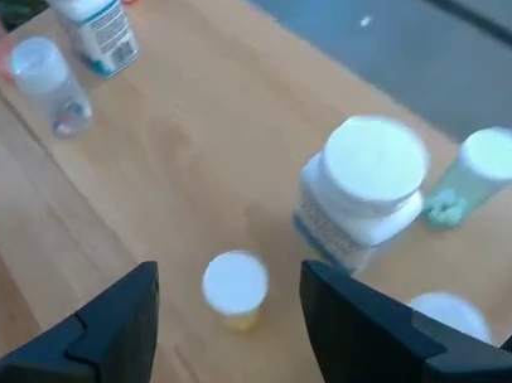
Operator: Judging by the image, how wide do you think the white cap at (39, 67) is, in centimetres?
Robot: 3.1cm
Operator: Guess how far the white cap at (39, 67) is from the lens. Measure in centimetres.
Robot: 25.1cm
